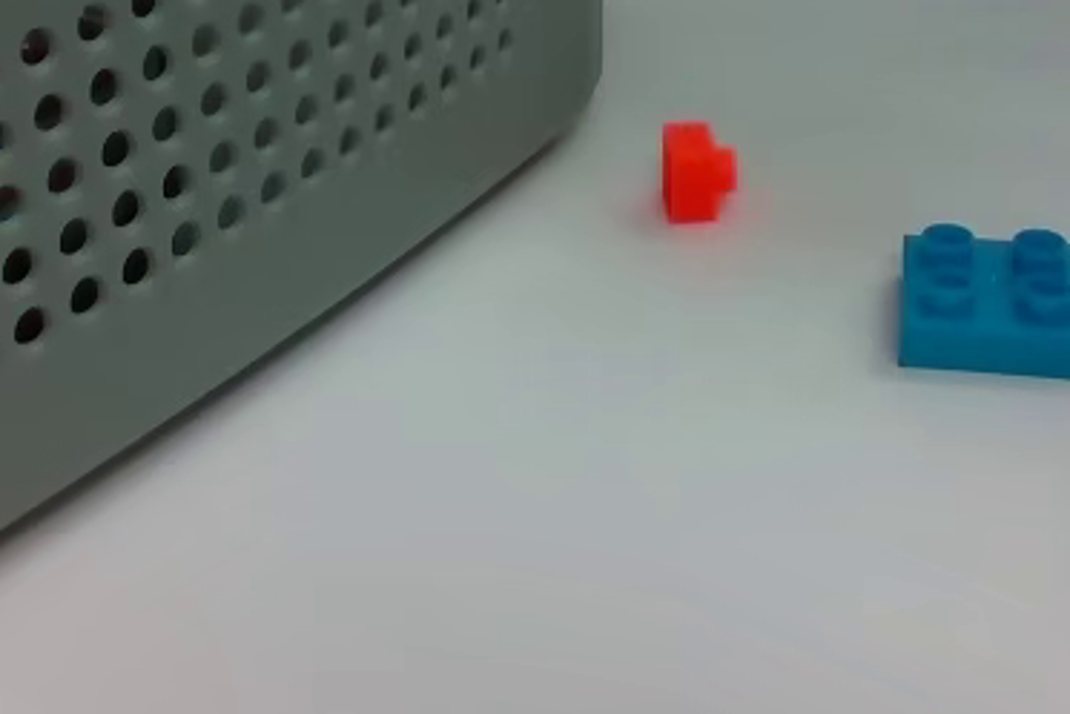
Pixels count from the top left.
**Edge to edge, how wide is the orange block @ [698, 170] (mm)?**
Probably around 16 mm.

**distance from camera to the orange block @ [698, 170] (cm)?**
About 35.1 cm from the camera.

